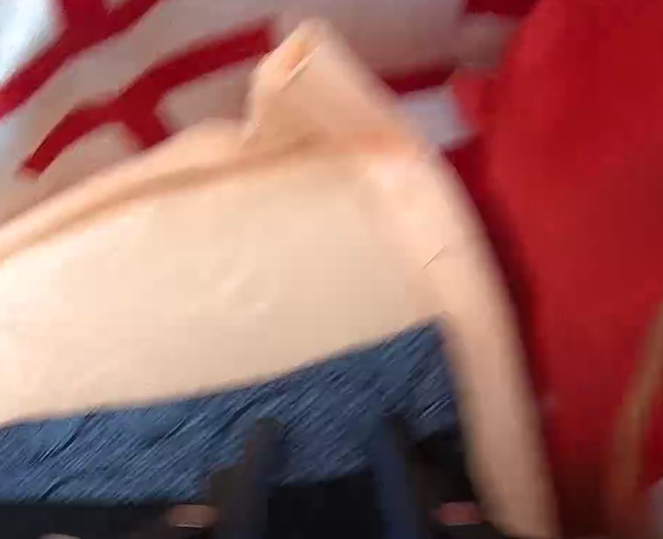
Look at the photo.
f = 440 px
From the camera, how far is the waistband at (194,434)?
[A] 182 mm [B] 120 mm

B

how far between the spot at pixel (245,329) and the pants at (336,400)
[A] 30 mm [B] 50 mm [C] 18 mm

B

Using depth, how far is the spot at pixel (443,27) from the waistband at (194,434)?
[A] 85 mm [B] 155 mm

B

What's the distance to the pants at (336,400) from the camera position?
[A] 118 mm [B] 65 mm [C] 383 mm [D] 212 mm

A

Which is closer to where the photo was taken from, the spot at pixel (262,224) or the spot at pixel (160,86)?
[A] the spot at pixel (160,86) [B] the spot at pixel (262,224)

A

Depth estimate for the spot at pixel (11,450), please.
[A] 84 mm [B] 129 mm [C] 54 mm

B

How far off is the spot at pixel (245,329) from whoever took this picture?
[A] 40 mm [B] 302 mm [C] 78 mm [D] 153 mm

D

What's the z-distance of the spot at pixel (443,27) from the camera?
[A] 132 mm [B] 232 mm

A

